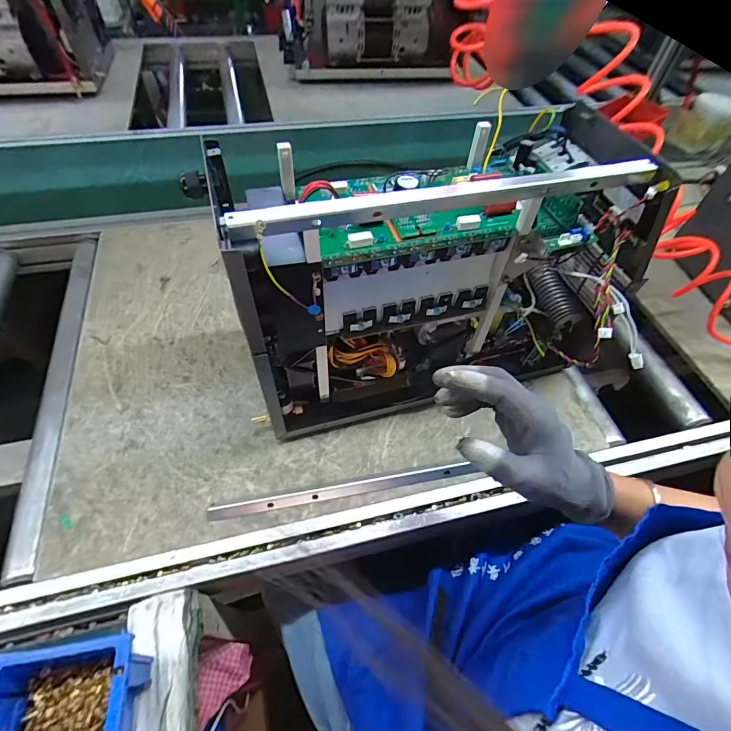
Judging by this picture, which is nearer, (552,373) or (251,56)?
(552,373)

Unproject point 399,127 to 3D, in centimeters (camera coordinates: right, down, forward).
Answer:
(8.8, -62.7, 109.2)

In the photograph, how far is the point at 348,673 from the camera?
49.2 centimetres

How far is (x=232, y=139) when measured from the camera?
1035 mm

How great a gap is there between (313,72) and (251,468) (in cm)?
120.6

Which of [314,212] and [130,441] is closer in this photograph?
[314,212]

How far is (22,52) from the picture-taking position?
3.329 feet

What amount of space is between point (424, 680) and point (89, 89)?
1460 millimetres

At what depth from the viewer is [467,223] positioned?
0.41 meters

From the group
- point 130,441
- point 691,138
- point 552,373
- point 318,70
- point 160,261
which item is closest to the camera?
point 130,441

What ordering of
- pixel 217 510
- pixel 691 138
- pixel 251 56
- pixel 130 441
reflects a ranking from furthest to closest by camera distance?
pixel 251 56 → pixel 691 138 → pixel 130 441 → pixel 217 510

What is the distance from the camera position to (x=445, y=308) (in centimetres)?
48.7

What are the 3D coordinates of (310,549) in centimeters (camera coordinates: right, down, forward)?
(-6.2, 20.8, 46.9)

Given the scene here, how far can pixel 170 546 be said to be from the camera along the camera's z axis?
463 mm

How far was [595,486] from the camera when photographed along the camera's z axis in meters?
0.34

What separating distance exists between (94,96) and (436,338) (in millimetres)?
1158

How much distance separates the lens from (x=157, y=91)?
1553mm

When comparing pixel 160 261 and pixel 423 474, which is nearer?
pixel 423 474

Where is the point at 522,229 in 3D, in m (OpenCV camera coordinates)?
(0.159, -0.138, 0.419)

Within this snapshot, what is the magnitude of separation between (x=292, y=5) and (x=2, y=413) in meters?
1.45

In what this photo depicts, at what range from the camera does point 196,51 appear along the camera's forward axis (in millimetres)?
1475

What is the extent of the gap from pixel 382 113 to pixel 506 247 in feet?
3.08

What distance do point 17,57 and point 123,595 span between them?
1297 millimetres
